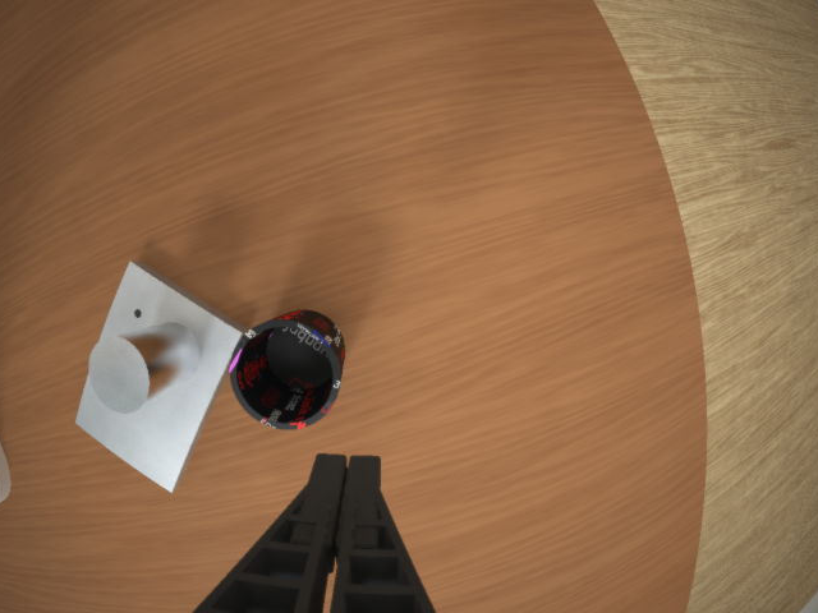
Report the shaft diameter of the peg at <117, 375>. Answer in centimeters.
3.2
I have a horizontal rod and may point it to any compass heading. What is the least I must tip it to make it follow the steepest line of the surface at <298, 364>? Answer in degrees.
0
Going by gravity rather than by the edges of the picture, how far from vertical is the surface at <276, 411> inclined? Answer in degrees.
0
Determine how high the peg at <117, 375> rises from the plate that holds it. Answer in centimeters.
5.4
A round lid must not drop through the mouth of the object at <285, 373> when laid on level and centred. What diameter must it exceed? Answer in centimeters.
3.9
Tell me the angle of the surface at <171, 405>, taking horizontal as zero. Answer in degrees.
0
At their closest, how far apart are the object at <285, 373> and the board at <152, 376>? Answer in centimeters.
0.9
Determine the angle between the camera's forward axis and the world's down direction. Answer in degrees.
8
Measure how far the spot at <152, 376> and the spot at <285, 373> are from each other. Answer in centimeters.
7.3
